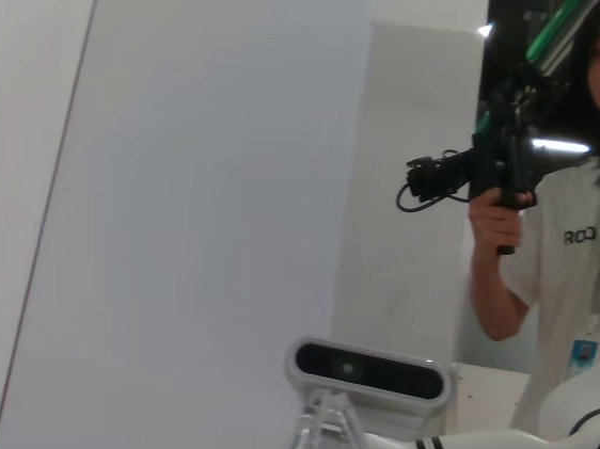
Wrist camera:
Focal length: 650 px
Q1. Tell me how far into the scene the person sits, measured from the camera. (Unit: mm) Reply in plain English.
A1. I'd estimate 1061 mm.

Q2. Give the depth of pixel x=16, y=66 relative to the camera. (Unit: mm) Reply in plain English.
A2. Around 730 mm.

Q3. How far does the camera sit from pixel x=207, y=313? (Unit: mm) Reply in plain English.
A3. It's about 836 mm away.

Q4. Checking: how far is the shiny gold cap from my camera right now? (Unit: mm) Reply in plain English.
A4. I don't see a shiny gold cap.

